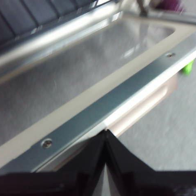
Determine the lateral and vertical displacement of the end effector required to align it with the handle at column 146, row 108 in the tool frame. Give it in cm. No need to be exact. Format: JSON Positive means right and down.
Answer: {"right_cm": 4, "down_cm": 0}
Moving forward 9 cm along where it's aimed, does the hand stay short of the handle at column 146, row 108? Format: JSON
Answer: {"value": false}
